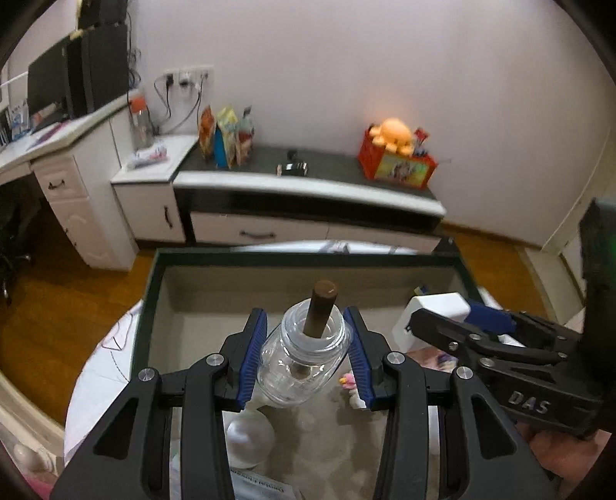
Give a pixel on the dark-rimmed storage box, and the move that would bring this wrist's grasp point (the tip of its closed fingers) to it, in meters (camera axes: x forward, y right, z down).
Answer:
(154,277), offset (0.014, -0.104, -0.018)

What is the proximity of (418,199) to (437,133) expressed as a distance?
44.7 cm

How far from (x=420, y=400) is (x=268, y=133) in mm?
1159

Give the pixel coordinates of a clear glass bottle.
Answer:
[302,362]

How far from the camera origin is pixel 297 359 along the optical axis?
0.097 metres

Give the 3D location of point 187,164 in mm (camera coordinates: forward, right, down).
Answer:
(864, -483, -374)

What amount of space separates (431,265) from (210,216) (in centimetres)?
88.6

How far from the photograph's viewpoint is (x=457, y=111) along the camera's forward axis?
0.889m

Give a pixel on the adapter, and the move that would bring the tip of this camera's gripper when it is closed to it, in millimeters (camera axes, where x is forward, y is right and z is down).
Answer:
[435, 308], offset (7, 89, 2)

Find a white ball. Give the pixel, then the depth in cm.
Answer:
(248, 437), 10.1 cm

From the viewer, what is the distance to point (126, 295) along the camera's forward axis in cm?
86.7

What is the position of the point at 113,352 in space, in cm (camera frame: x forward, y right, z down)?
(14.4, -16.4, 8.6)

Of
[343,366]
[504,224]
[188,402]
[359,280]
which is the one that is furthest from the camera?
[504,224]

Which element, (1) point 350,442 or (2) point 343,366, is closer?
(1) point 350,442

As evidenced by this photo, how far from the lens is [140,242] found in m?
1.008

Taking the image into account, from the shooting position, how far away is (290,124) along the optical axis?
3.246 ft

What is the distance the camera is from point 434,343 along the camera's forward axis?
0.380 ft

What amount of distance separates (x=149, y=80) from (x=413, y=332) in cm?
129.1

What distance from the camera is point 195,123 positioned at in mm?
925

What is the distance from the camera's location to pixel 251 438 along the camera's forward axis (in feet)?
0.332

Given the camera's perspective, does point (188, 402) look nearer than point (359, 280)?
Yes
